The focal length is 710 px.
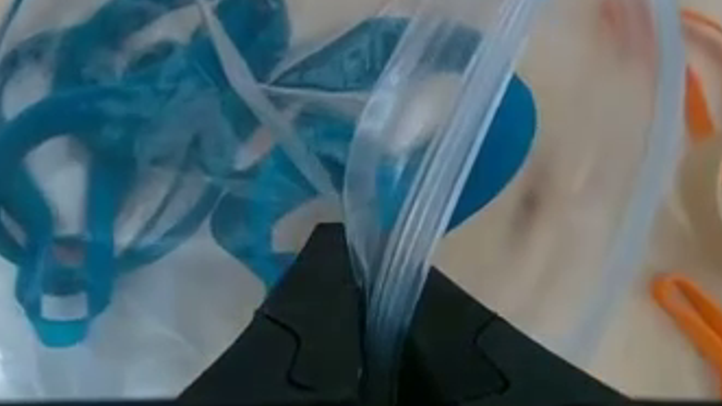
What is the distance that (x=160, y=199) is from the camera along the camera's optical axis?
0.183 m

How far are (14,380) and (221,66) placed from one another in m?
0.096

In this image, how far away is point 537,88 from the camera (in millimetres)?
226

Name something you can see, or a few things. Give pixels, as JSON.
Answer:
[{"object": "clear plastic bag", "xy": [518, 114]}]

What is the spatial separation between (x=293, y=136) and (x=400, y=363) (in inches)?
4.82

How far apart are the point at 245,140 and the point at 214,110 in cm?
1.2

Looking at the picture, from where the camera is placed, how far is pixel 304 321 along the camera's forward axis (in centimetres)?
7.4

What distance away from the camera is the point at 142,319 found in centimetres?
18.1

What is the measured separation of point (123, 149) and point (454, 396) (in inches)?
5.55

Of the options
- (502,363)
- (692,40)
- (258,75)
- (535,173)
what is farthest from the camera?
(692,40)

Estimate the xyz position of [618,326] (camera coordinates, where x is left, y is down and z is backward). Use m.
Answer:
(-0.078, 0.037, -0.228)

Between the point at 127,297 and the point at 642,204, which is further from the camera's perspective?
the point at 642,204

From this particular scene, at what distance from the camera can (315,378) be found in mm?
63

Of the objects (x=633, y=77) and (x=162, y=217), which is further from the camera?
(x=633, y=77)

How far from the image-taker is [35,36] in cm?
17.6

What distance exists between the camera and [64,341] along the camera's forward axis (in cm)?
17.4

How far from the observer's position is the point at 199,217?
0.186m

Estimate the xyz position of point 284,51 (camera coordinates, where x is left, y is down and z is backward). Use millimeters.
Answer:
(22, -43, -198)
